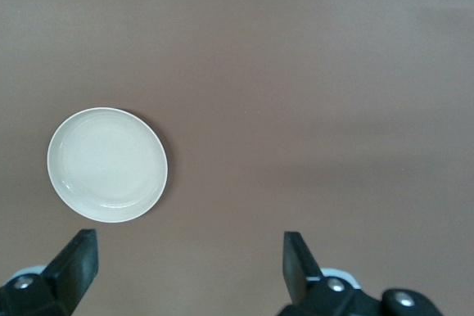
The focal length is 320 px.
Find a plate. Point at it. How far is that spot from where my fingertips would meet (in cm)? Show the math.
Where the fingertips would meet: pixel (193, 238), depth ≈ 16.4 cm
Plate: pixel (107, 166), depth ≈ 53.7 cm
Ahead = object depth − fingertip depth = 53.7 − 16.4 = 37.3 cm
Right of the fingertips ≈ -17.0 cm
Down from the fingertips ≈ 1.4 cm
Straight-line distance = √(ahead² + right² + down²) = √(37.3² + (-17.0)² + 1.4²) = 41.0 cm
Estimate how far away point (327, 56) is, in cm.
49.7
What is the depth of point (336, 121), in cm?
51.8
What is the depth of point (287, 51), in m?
0.497
